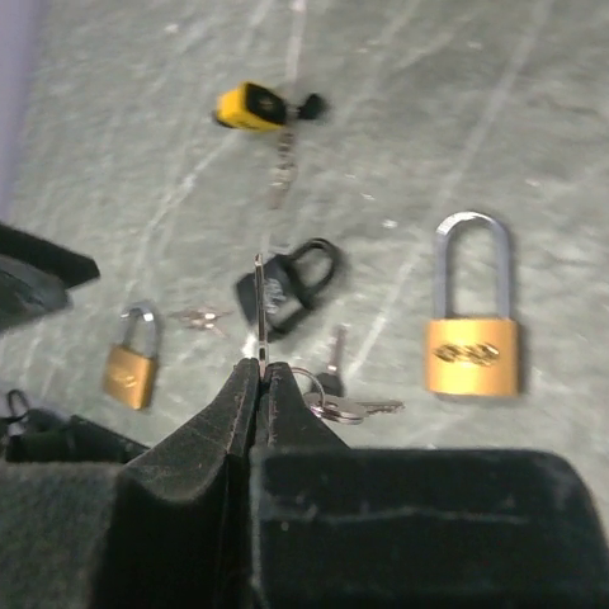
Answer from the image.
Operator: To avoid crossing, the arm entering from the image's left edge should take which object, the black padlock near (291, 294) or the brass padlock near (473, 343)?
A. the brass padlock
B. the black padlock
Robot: B
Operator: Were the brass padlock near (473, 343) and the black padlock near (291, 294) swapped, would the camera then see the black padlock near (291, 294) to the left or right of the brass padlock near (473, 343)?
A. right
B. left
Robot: A
